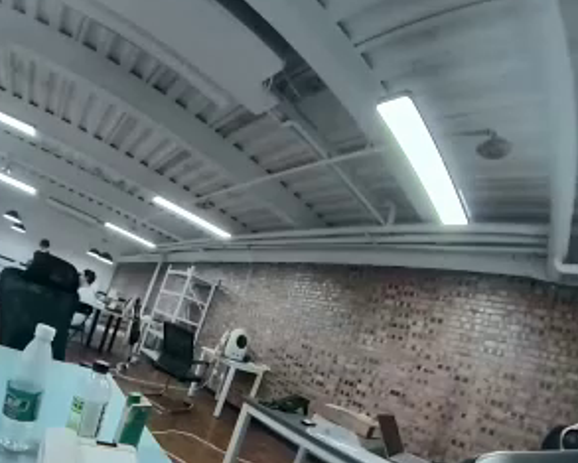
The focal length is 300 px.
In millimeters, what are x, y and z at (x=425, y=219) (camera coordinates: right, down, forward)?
(1345, -162, 2962)

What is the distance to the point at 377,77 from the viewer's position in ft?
7.171

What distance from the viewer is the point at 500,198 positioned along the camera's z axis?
8.869ft

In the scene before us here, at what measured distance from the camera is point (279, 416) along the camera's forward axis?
1.371 m

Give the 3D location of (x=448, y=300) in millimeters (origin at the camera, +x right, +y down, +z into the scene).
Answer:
(1712, 646, 2974)

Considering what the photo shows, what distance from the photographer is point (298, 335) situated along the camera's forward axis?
12.639ft

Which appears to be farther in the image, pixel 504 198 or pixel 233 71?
pixel 504 198

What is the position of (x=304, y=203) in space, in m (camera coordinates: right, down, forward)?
(0.218, -0.385, 4.268)

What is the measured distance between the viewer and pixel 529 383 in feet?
6.767

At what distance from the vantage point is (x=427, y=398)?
251.7cm

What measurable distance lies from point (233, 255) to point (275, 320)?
5.456 ft

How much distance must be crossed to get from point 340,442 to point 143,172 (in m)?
4.490

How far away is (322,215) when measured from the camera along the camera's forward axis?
14.561 ft

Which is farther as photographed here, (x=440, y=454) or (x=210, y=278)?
(x=210, y=278)

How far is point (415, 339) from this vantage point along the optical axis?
2940mm

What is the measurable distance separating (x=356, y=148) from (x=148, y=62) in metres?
2.013

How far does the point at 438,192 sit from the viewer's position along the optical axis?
210.8 centimetres

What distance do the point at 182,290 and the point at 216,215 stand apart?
1.573 meters

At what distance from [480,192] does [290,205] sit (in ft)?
7.385

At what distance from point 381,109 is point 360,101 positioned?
1.372 ft

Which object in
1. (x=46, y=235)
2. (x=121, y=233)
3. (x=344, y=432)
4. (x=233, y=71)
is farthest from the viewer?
(x=121, y=233)

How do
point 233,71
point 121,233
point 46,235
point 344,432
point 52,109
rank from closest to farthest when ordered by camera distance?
point 344,432
point 233,71
point 52,109
point 46,235
point 121,233

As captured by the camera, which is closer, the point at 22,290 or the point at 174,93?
the point at 22,290
